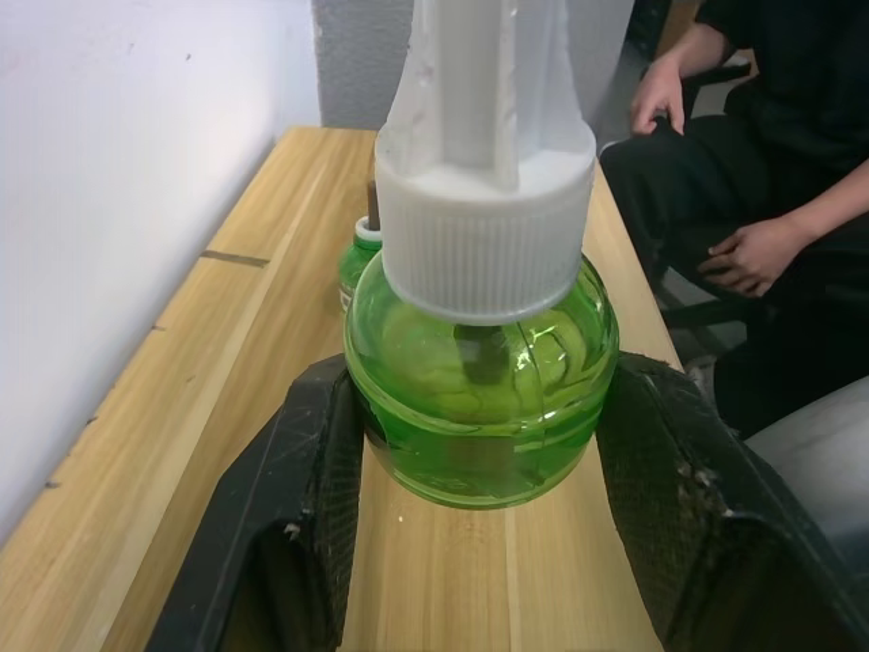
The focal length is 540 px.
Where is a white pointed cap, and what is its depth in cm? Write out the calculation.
Pixel: (486, 143)
Opposite edges: (376, 163), (592, 163)
Size in the image = 592 - 376 = 216 px
True size ≈ 2.4 cm
Depth = focal length × true size / size in the image = 540 × 2.4 / 216 = 6.0 cm
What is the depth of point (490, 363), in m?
0.07
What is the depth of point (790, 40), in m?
0.83
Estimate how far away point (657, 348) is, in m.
0.28
